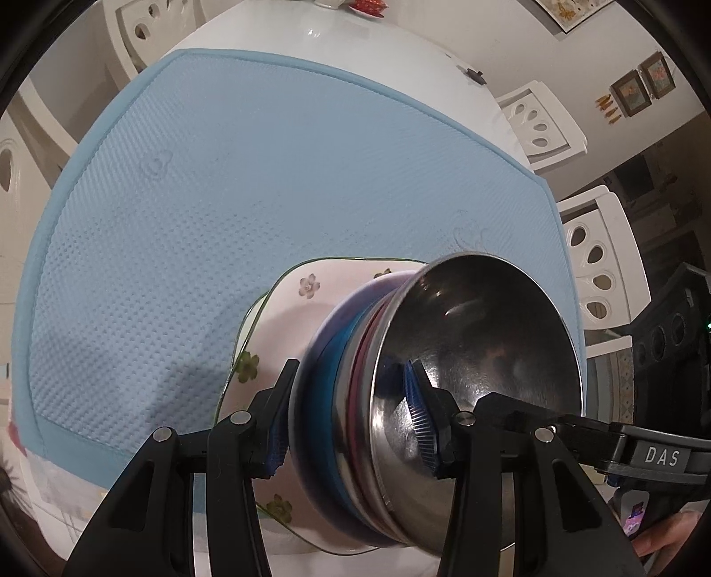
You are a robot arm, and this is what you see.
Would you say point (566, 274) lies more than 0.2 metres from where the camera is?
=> yes
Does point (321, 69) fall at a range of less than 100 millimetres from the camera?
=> no
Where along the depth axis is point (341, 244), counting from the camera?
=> 21.2 centimetres
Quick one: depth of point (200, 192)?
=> 17.5 centimetres
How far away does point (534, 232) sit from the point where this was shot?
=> 35.6 centimetres
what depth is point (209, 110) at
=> 19.4 centimetres
